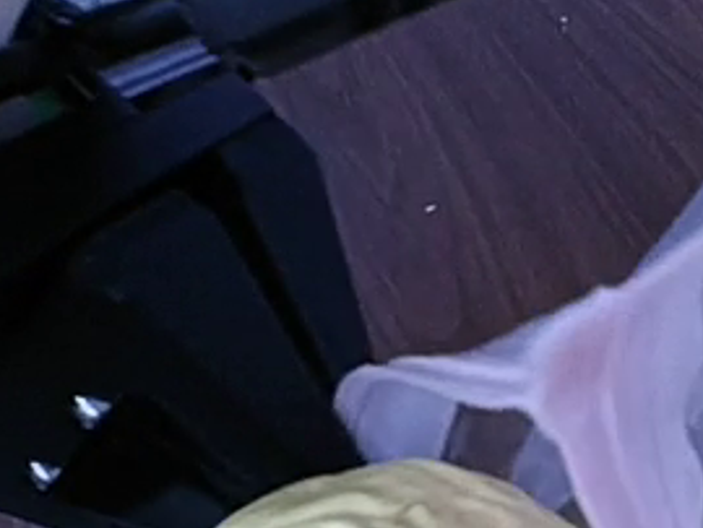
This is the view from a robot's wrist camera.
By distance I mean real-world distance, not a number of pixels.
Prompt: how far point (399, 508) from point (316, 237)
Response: The distance separating point (399, 508) and point (316, 237) is roughly 50mm.

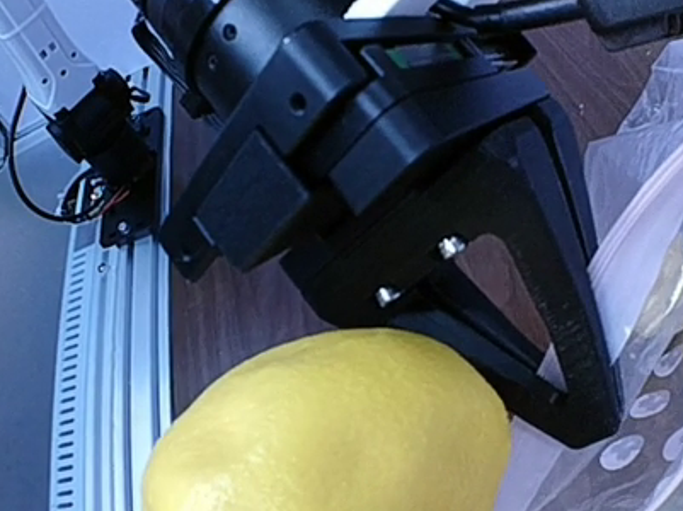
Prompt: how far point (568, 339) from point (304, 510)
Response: The distance separating point (568, 339) and point (304, 510) is roughly 69mm.

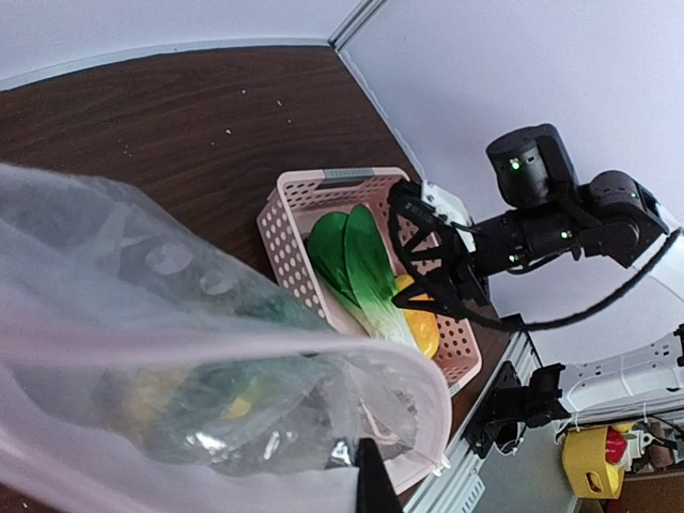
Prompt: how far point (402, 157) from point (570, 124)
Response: The distance separating point (402, 157) and point (570, 124) is roughly 310mm.

